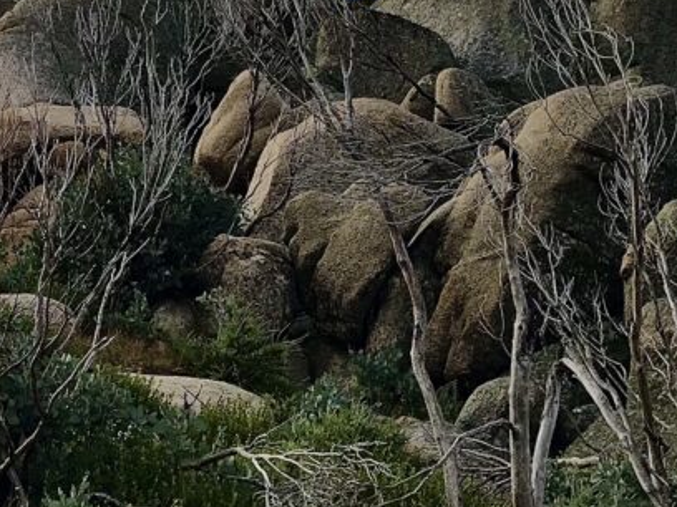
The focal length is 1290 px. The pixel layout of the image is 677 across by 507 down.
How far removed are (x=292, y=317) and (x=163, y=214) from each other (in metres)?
2.41

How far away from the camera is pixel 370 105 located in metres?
20.6

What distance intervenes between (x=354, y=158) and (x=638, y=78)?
14.5 ft

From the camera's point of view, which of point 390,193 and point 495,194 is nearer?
point 495,194

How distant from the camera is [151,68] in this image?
18.2 m

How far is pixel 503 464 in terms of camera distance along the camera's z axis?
11.3 m

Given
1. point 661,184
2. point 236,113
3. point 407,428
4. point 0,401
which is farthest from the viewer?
point 236,113

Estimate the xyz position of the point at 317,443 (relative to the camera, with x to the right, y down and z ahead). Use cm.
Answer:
(-19, 167, 1129)

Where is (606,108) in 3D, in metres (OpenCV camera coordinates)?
(3.27, -1.79, 16.28)

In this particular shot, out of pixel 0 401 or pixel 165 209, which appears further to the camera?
pixel 165 209

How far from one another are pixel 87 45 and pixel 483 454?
49.8ft

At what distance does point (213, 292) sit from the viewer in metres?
17.7

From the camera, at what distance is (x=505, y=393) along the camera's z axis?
50.6ft

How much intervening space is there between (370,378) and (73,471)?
6988 mm

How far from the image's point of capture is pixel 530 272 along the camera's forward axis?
14.2m

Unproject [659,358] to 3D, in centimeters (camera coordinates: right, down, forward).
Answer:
(315, 104, 1308)

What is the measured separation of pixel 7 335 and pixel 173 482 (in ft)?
6.14

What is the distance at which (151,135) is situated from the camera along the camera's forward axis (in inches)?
713

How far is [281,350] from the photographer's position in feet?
54.2

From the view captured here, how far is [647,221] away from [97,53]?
44.8 ft

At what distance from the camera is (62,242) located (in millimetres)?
10651

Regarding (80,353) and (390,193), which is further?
(390,193)

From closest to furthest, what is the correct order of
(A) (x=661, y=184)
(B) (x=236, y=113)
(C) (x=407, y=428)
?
(C) (x=407, y=428) → (A) (x=661, y=184) → (B) (x=236, y=113)
